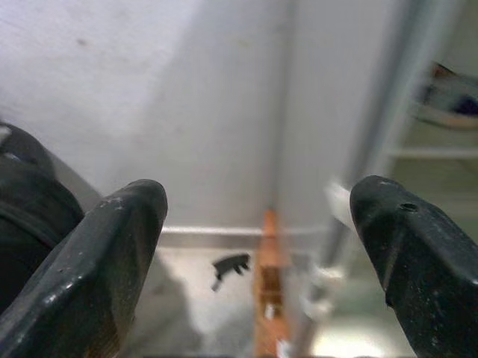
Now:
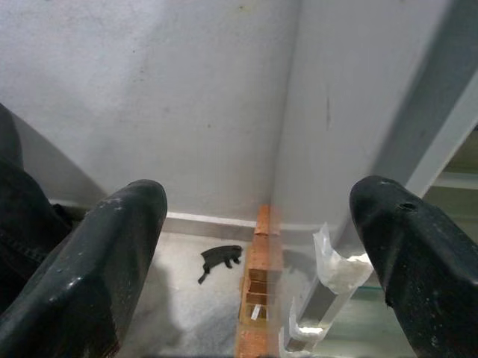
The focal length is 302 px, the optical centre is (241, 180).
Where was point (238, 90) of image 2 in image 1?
[241, 110]
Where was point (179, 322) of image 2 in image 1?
[198, 327]
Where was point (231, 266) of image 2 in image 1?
[241, 273]
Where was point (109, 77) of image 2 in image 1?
[129, 106]
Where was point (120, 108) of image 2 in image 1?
[138, 132]
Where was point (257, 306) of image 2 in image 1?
[271, 305]
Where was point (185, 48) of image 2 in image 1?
[196, 78]
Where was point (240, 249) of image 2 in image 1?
[249, 256]
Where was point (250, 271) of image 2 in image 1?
[262, 269]
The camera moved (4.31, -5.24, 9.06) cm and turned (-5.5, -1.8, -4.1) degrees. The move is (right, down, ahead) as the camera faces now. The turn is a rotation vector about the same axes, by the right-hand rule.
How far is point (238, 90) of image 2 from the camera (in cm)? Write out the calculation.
In image 1: (241, 110)
Lens distortion: small
With the camera's turn undone = (241, 110) rotated by (5.5, 1.8, 4.1) degrees = (257, 79)
Parallax in x = 257 - 238 = 19 px
Pixels from centre = 257 - 241 = 16 px
Depth = (focal length × move right - pixels from centre × move ahead) / parallax = (302 × 4.31 - 16 × 9.06) / 19 = (1301.62 - 144.96) / 19 = 1156.66 / 19 = 60.9 cm
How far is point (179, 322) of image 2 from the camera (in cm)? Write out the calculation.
In image 1: (198, 327)
Lens distortion: small
With the camera's turn undone = (198, 327) rotated by (5.5, 1.8, 4.1) degrees = (200, 289)
Parallax in y = 289 - 322 = -33 px
Pixels from centre = 289 - 180 = 109 px
Depth = (focal length × move down - pixels from centre × move ahead) / parallax = (302 × (-5.24) - 109 × 9.06) / (-33) = (-1582.48 - 987.54) / (-33) = -2570.02 / (-33) = 77.9 cm
